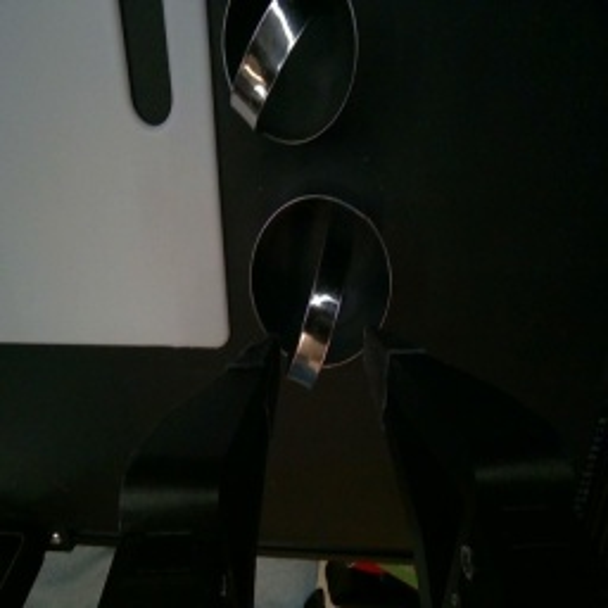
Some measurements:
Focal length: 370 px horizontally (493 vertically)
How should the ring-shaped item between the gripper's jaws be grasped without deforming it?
It should be gripped gently on opposite sides, as its thin wall could bend under excessive force.
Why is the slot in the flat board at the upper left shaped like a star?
The slot is not star-shaped; it is elongated with a rounded end.
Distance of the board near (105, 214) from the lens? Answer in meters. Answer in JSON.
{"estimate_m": 0.22}
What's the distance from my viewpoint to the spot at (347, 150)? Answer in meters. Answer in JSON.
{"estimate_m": 0.20}
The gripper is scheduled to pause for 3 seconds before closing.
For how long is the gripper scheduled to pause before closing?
3 seconds
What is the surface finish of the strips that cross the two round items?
The strips have a smooth, shiny finish with bright reflections.
